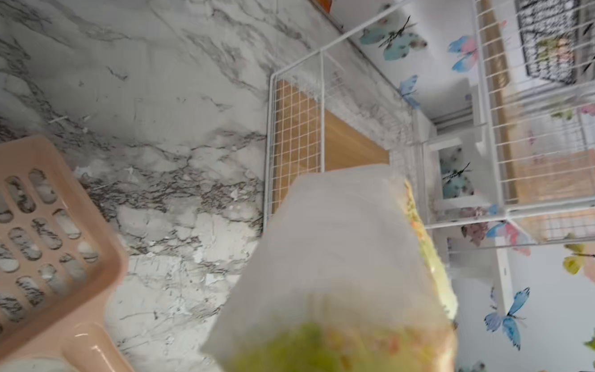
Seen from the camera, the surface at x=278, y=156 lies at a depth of fourteen inches.
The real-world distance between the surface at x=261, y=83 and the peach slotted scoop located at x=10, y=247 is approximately ten inches.
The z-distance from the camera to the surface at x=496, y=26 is eight inches.
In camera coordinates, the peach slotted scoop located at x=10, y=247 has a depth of eight inches.
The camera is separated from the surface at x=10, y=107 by nine inches.
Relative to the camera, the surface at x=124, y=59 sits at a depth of eleven inches.
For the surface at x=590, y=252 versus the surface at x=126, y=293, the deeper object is the surface at x=590, y=252.
